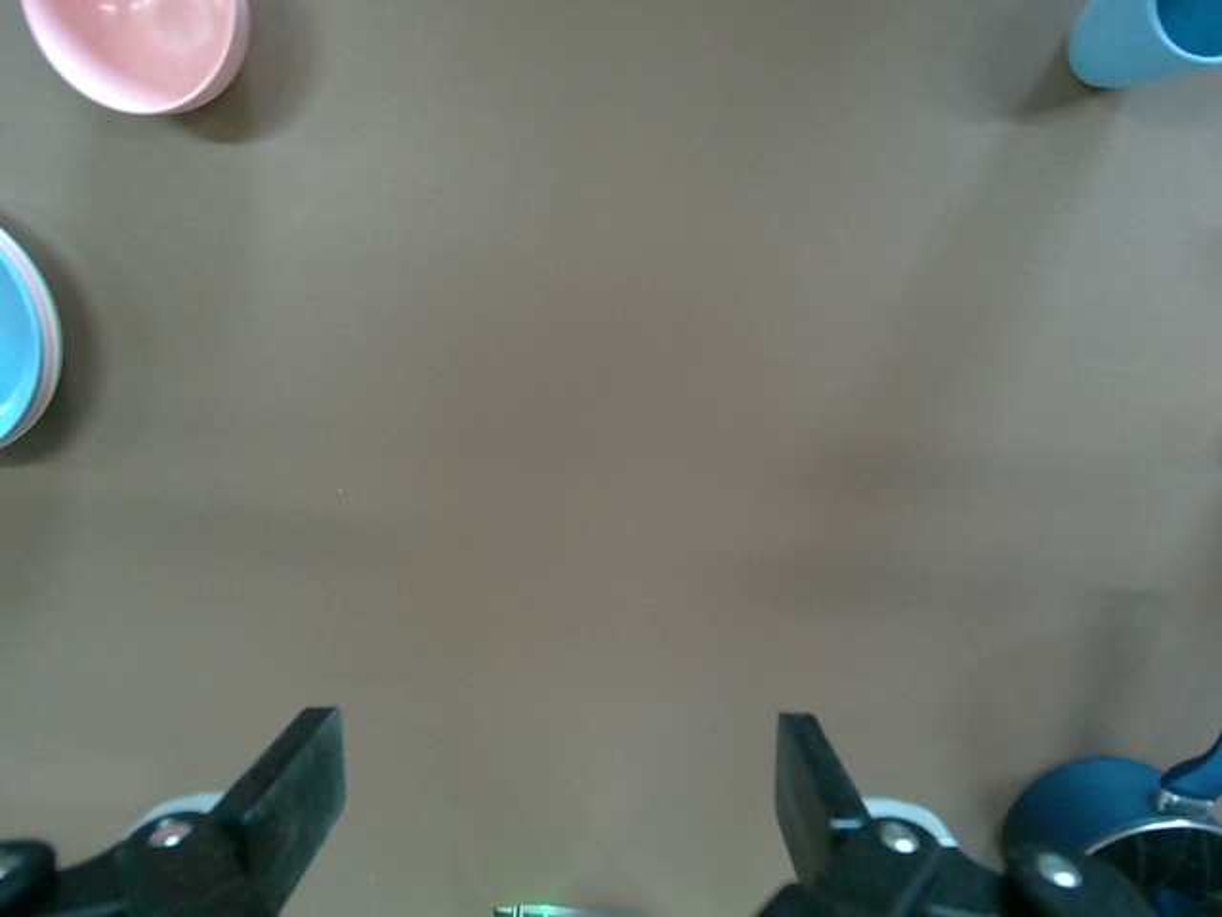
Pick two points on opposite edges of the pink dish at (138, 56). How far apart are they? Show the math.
Physical size ~ 12.5 cm
Edge pixels: (46, 57), (243, 57)
Size in the image = 243 - 46 = 197 px
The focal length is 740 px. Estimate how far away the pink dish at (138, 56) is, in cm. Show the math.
Depth = focal length * physical size / size in the image = 740 * 12.5 / 197 = 47.0 cm
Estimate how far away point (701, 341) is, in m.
0.54
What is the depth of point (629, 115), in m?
0.51
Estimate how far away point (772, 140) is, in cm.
50.8
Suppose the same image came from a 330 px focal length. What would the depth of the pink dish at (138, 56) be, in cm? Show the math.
Depth = focal length * physical size / size in the image = 330 * 12.5 / 197 = 20.9 cm
